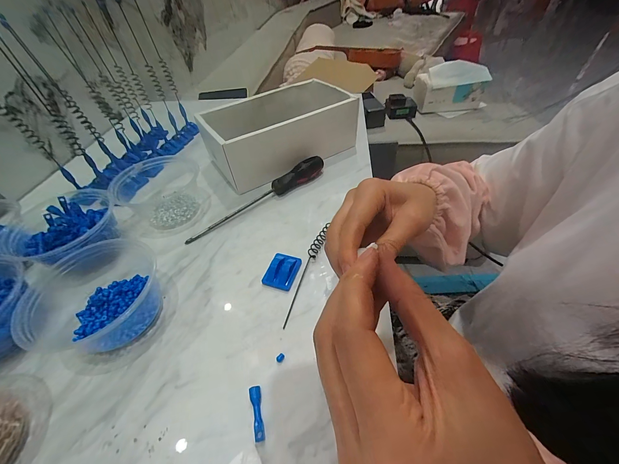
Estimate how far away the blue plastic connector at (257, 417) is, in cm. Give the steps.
Edges: (254, 386), (261, 442)
Real size parallel to the image plane ≈ 4.6 cm
Size in the image = √((261 - 254)² + (442 - 386)²) = 56 px
Focal length ≈ 260 px
Depth = focal length × real size / size in the image = 260 × 4.6 / 56 = 21.4 cm
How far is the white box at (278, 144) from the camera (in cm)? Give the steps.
Edges: (210, 157), (357, 96)
Real size parallel to the image plane ≈ 28.8 cm
Size in the image = √((357 - 210)² + (157 - 96)²) = 159 px
Depth = focal length × real size / size in the image = 260 × 28.8 / 159 = 47.1 cm
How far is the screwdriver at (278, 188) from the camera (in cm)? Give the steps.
Edges: (185, 244), (323, 162)
Real size parallel to the image plane ≈ 24.2 cm
Size in the image = √((323 - 185)² + (244 - 162)²) = 161 px
Depth = focal length × real size / size in the image = 260 × 24.2 / 161 = 39.1 cm
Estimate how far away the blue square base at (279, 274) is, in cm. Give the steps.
Edges: (289, 255), (273, 288)
Real size parallel to the image plane ≈ 4.3 cm
Size in the image = √((289 - 273)² + (288 - 255)²) = 37 px
Depth = focal length × real size / size in the image = 260 × 4.3 / 37 = 30.2 cm
